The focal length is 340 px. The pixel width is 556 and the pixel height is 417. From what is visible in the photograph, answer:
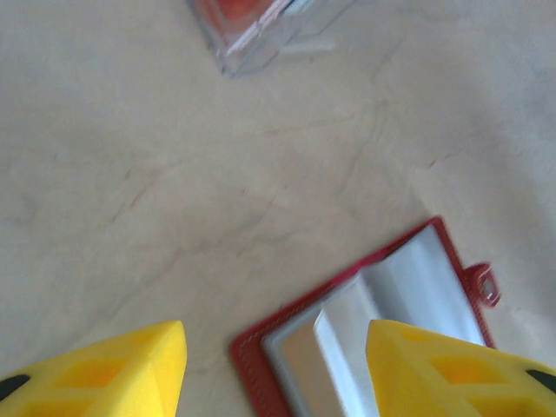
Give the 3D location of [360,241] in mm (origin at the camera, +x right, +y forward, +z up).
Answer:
(48, 188, -17)

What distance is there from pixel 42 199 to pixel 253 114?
0.327 feet

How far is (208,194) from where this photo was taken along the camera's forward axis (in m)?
0.150

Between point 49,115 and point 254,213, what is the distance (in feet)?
0.293

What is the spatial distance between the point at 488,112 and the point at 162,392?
13.29 inches

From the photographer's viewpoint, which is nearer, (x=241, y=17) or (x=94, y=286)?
(x=94, y=286)

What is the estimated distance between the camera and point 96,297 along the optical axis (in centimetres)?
12.0

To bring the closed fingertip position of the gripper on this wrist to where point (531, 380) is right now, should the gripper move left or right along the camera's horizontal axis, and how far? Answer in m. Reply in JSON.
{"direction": "right", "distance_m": 0.044}

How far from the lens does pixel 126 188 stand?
0.133 metres

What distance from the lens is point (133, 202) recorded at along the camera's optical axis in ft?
0.438

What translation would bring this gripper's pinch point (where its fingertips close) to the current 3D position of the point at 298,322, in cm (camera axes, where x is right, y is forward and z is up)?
(1.0, 5.0, -1.2)

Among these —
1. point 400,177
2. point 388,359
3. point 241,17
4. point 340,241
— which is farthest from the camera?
point 400,177

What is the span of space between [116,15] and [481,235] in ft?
0.869

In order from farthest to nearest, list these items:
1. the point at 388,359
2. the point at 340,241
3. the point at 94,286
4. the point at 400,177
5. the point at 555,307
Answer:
the point at 555,307
the point at 400,177
the point at 340,241
the point at 94,286
the point at 388,359

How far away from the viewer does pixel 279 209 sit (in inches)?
6.55

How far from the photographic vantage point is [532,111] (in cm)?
35.0

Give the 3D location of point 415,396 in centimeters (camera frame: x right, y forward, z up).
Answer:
(2.7, 6.4, -3.5)

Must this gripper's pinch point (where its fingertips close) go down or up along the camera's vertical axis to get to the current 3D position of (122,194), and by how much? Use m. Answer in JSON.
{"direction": "up", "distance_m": 0.041}

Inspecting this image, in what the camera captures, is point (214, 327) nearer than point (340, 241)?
Yes

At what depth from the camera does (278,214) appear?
0.543 ft

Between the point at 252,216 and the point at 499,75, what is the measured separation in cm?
31.8

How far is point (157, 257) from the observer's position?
0.436 ft

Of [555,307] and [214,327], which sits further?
[555,307]

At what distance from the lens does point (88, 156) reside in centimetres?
12.9

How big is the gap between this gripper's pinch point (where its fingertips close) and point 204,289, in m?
0.054

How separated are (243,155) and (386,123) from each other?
111 millimetres

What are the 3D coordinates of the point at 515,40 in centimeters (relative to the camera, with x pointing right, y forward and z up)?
(26.9, 37.5, 18.8)
